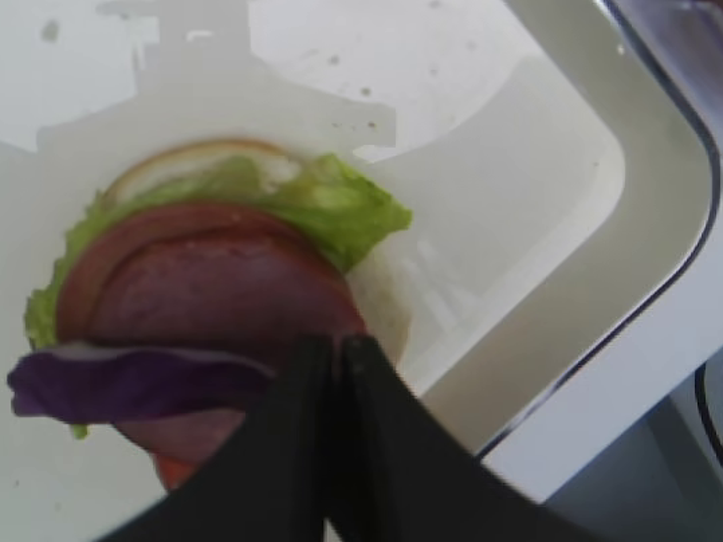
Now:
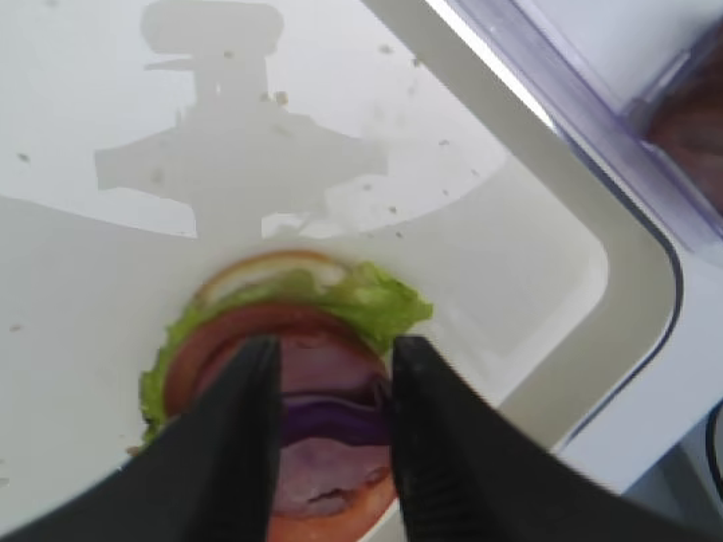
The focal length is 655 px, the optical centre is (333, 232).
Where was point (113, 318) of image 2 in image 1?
out of view
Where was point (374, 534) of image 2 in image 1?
hidden
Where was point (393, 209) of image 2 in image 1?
[366, 91]
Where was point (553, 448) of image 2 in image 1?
[550, 394]
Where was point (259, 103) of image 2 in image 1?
out of view
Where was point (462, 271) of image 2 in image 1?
[449, 176]
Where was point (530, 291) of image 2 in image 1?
[531, 205]
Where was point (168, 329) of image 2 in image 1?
[66, 235]
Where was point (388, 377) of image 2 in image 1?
[352, 300]
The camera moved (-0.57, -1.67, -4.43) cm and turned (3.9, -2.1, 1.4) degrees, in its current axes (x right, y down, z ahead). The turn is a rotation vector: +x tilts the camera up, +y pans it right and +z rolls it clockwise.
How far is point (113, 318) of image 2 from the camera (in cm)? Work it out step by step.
In image 1: out of view, so can't triangulate
Estimated depth ≈ 20.6 cm
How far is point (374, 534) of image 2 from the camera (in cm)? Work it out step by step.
In image 1: hidden, so can't triangulate
Estimated depth ≈ 24.4 cm
